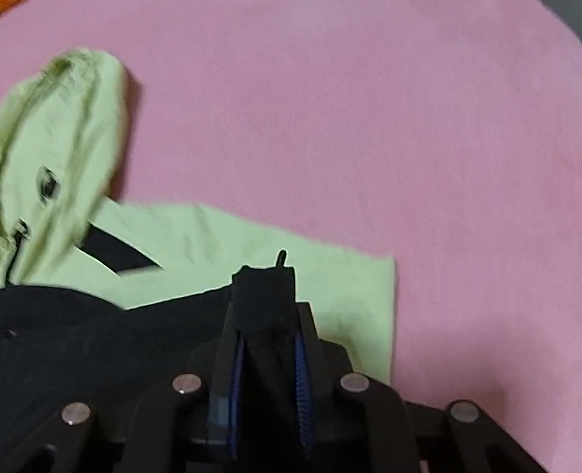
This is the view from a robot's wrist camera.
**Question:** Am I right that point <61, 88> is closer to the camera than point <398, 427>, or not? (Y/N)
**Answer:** N

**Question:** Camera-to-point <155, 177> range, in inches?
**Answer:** Around 11.5 in

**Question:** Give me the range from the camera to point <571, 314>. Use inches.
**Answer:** Around 7.3 in

